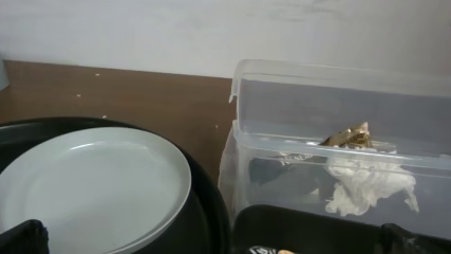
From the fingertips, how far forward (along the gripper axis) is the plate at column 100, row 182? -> around 21.9 cm
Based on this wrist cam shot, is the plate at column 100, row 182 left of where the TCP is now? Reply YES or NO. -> YES
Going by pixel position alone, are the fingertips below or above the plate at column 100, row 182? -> below
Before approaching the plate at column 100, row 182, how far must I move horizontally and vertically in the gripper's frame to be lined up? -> left 11.3 cm and down 14.1 cm
